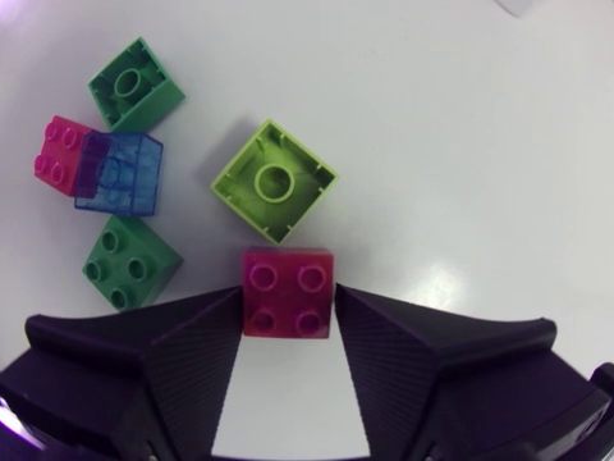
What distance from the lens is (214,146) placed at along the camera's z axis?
114mm

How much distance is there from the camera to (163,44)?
4.31 inches

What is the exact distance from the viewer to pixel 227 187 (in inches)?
3.87

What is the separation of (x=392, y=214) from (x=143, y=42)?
0.421ft

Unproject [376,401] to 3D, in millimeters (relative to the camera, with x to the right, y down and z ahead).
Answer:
(23, 57, 82)

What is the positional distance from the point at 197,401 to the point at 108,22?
0.636 feet

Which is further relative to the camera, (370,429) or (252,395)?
(252,395)

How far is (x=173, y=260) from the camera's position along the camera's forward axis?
10.7 centimetres

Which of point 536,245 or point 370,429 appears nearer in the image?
point 370,429

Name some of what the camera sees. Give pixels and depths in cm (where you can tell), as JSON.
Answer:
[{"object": "red-pink brick", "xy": [60, 151], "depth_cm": 9.2}, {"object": "see-through blue brick", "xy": [123, 173]}, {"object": "dark green brick", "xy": [128, 260], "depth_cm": 9.4}, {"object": "pink brick", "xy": [287, 293], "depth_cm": 12.1}]

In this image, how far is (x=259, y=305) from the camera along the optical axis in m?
0.121

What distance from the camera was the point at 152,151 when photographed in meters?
0.100

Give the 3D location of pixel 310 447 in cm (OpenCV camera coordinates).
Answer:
(0.3, 11.5, 12.3)

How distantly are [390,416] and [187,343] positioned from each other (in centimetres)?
6.1

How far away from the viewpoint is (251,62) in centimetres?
11.2

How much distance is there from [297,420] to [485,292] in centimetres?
11.1

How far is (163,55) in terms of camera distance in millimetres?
110
